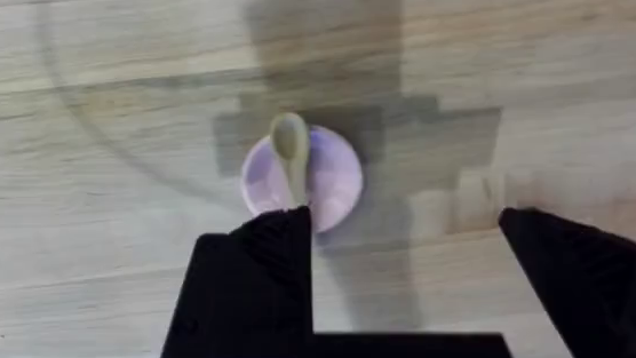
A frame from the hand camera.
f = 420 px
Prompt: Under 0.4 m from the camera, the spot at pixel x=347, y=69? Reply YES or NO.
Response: YES

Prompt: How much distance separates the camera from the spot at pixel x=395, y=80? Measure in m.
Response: 0.261

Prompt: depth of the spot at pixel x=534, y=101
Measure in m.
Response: 0.276

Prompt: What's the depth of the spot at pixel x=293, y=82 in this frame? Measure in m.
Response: 0.255

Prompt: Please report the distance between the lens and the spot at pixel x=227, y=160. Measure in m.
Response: 0.271

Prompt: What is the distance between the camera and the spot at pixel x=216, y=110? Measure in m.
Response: 0.257

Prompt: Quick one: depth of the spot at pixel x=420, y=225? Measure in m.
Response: 0.308

